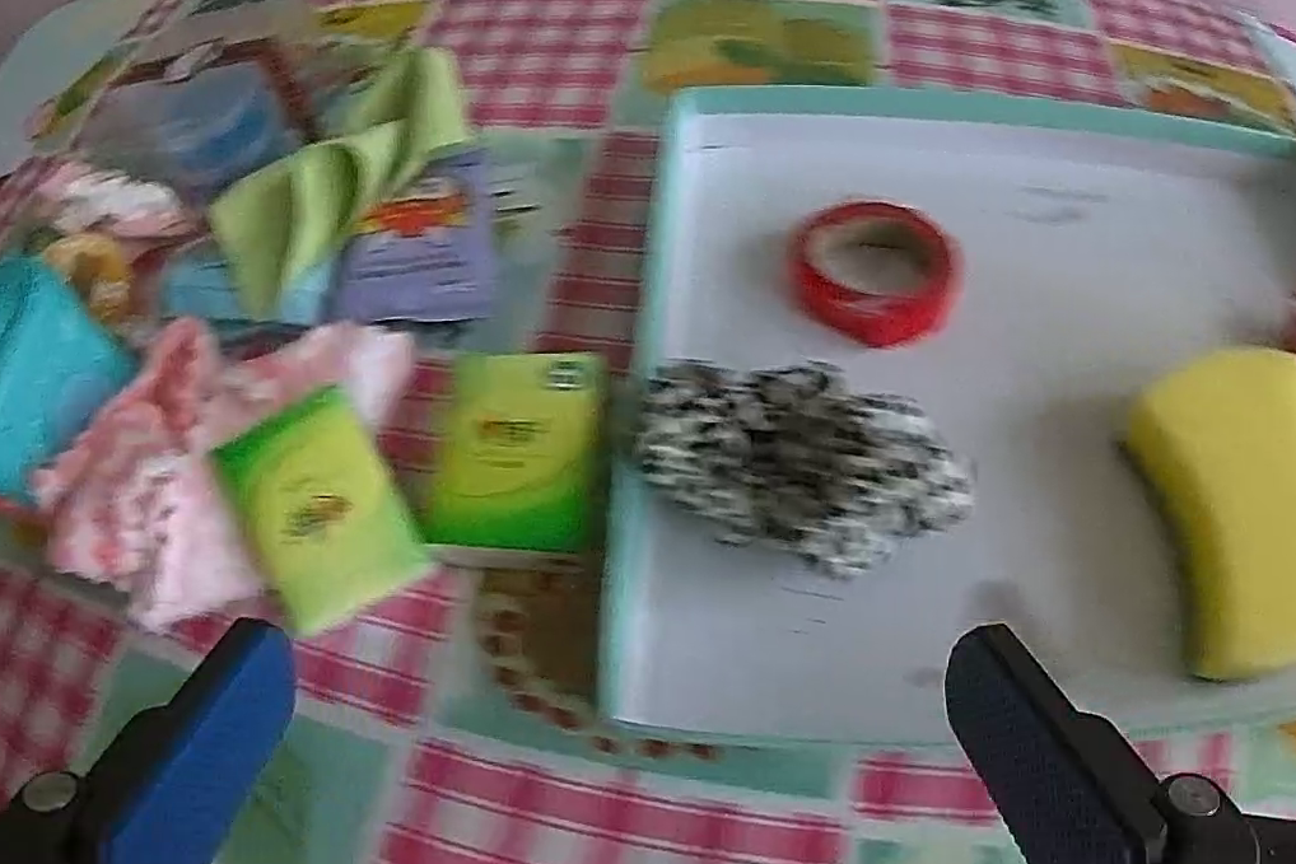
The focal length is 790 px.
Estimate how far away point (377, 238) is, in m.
0.28
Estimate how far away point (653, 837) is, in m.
0.18
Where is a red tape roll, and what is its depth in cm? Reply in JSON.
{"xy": [875, 270], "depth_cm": 26.1}
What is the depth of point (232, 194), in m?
0.28
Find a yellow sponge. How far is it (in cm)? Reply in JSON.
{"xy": [1250, 505], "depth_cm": 16.5}
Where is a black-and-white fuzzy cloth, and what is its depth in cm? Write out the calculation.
Position in the image: (805, 467)
Endpoints: (774, 548), (833, 365)
Size in the image = √((833 - 774)² + (548 - 365)²) = 192 px
Physical size ≈ 5.4 cm
Distance = focal length · physical size / size in the image = 790 · 5.4 / 192 = 22.2 cm
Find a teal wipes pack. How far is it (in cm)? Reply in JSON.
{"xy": [3, 378], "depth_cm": 19.5}
